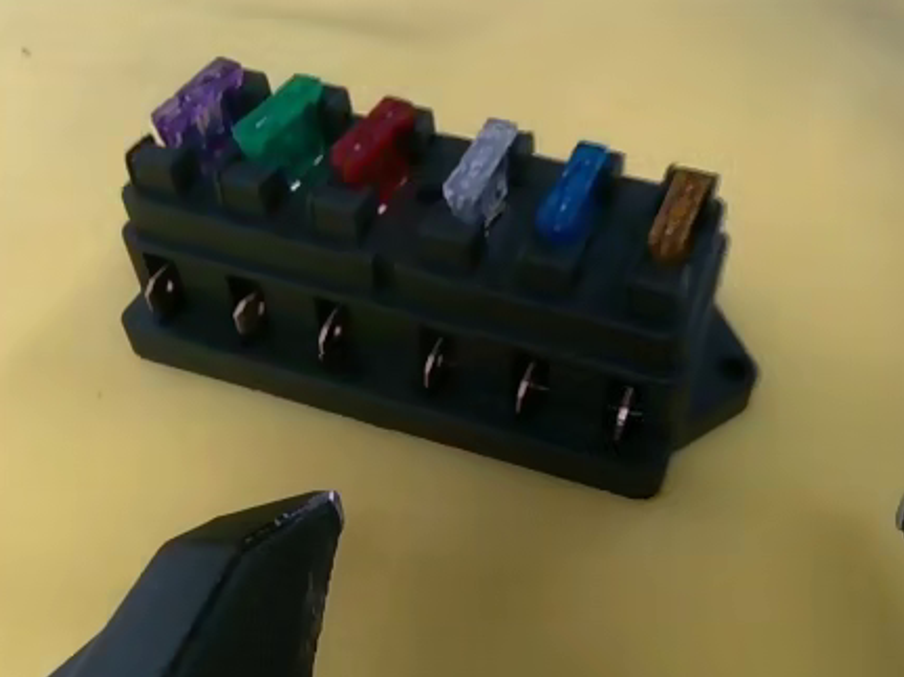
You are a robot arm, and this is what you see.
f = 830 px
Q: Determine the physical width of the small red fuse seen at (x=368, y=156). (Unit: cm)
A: 1.1cm.
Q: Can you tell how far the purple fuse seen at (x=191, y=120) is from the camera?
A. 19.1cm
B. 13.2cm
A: B
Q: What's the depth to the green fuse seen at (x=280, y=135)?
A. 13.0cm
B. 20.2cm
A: A
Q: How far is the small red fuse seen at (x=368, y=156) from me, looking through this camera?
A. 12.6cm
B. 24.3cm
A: A
